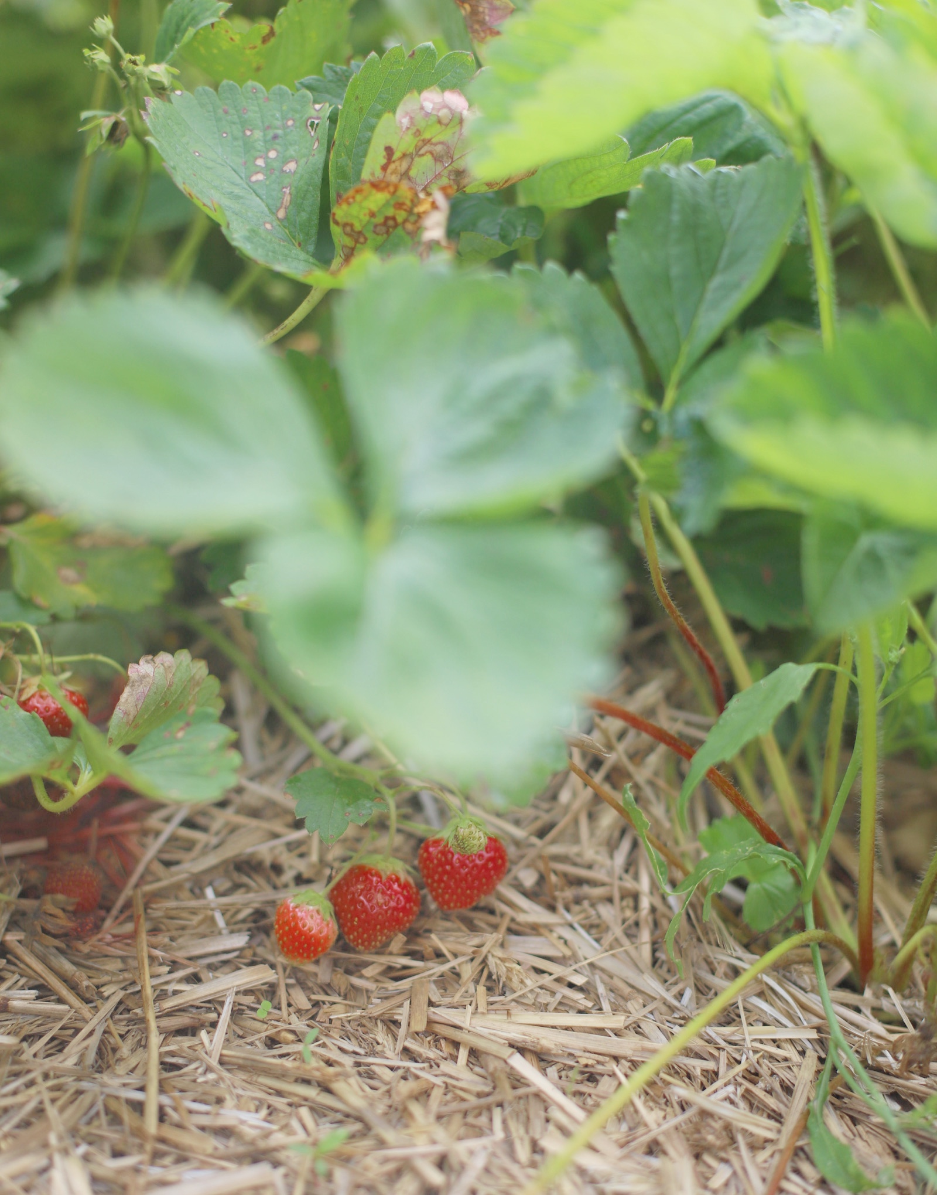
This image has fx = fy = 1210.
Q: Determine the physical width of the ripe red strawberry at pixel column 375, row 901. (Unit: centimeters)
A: 2.6
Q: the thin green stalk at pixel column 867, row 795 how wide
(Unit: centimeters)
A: 0.4
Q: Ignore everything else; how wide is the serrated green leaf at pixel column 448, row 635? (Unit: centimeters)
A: 6.3
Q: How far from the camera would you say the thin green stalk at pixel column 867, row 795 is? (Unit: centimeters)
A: 33.5
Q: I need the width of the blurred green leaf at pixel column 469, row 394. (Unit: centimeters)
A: 5.9
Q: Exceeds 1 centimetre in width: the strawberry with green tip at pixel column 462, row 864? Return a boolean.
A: true
